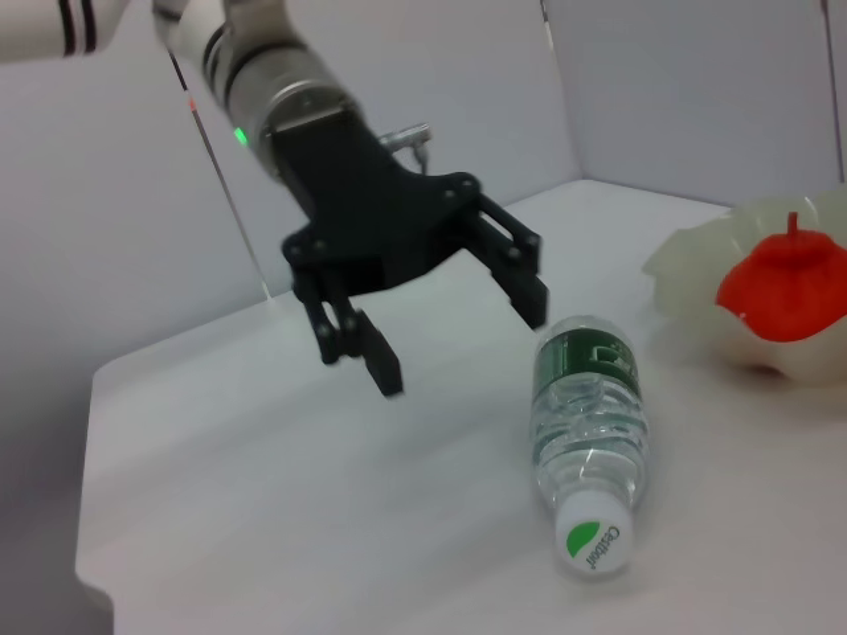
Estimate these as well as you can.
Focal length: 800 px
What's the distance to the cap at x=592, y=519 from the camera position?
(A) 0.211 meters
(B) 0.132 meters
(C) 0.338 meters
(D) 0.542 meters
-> C
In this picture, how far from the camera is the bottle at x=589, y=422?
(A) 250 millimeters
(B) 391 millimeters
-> B
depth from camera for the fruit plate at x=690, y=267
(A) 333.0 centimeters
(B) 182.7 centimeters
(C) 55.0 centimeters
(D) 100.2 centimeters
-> C
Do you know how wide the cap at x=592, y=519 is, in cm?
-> 3.1 centimeters
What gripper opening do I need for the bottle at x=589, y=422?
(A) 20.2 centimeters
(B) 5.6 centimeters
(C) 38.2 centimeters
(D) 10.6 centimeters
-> B
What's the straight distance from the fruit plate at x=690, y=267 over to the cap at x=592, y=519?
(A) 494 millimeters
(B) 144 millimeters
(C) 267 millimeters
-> C
